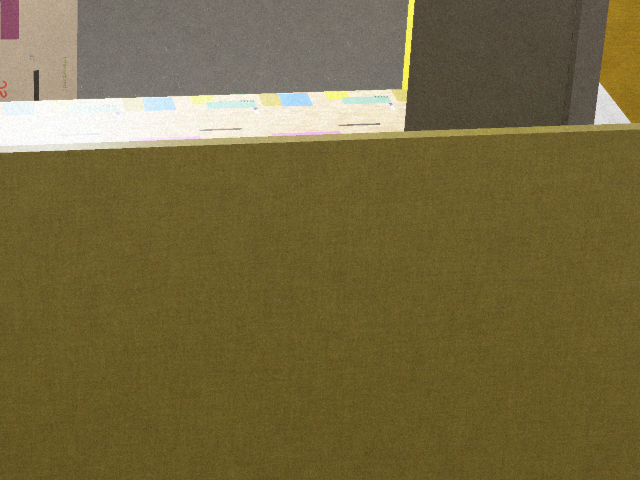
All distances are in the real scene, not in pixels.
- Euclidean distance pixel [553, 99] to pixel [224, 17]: 11.2 ft
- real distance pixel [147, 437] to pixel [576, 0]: 2.9 ft
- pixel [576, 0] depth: 10.4 ft
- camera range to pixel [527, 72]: 10.6 ft
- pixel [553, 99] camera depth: 10.6 ft
